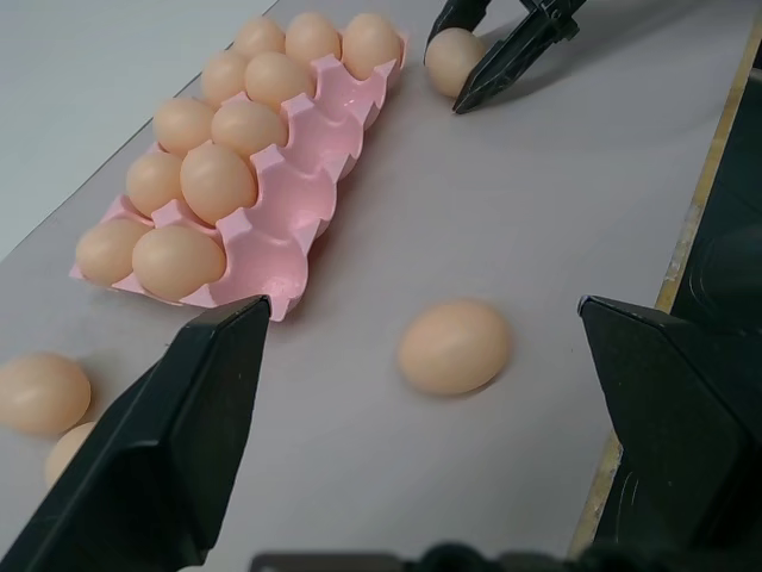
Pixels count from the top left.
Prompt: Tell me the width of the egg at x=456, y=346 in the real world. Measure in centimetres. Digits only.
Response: 4.8

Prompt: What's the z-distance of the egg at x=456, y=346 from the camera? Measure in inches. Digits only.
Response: 7.2

